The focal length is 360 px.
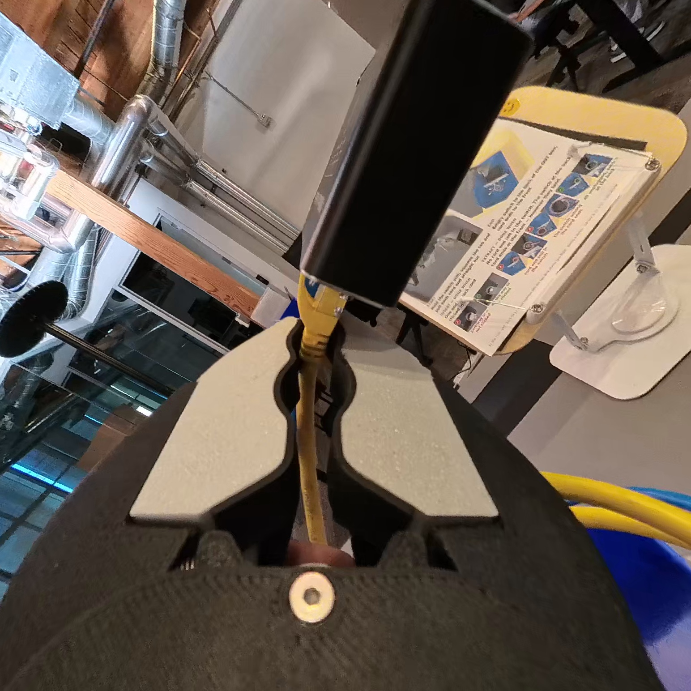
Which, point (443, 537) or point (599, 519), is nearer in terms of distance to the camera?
point (443, 537)

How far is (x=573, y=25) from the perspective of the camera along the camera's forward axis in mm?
2654

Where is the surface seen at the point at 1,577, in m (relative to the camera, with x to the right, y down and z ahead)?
(-4.054, 2.719, 3.856)

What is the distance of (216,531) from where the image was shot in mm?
58

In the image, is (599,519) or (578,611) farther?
(599,519)

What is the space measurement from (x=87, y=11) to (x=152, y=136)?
3.278 ft

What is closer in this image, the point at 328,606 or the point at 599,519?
the point at 328,606

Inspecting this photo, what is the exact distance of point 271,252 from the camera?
14.611ft

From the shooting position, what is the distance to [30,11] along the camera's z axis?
82.70 inches

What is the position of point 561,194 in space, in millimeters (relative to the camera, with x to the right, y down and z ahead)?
(265, -188, 478)

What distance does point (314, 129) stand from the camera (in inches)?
168.76

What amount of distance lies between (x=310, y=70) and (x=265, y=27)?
63.6 centimetres

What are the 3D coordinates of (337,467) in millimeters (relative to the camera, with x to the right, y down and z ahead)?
(-2, 25, 73)

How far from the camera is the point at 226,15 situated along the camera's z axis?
12.127 feet

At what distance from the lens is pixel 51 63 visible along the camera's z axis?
5.662ft

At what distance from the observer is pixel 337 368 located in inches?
4.08

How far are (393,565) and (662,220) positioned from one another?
76.4 cm

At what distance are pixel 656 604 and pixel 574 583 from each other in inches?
17.48

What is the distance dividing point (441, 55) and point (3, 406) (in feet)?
17.629

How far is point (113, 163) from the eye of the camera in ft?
8.310

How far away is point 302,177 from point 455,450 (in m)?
4.810
